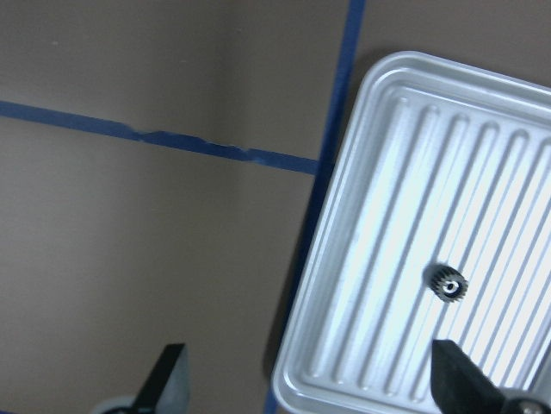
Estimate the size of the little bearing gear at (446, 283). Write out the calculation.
Actual span: about 2.1 cm
Opposite edges: (436, 294), (458, 272)
Span in the image = sqrt((458 - 436)^2 + (294 - 272)^2) = 31 px
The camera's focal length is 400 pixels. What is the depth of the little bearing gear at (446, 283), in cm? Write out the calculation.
Depth = focal length * actual span / span in the image = 400 * 2.1 / 31 = 27.1 cm
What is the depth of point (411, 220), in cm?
26.8
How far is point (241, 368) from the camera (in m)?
0.297
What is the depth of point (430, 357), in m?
0.287
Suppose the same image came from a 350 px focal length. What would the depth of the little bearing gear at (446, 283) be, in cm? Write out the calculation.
Depth = focal length * actual span / span in the image = 350 * 2.1 / 31 = 23.7 cm
